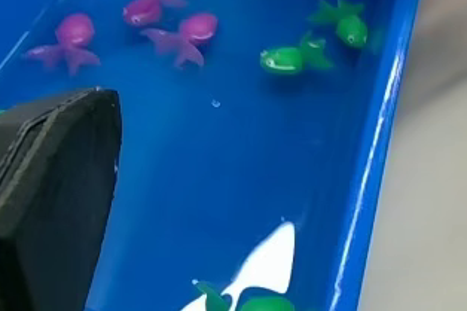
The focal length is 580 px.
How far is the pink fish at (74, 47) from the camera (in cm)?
28.0
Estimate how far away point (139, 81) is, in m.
0.281
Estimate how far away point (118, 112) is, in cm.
9.8
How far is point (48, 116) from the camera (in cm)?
7.2
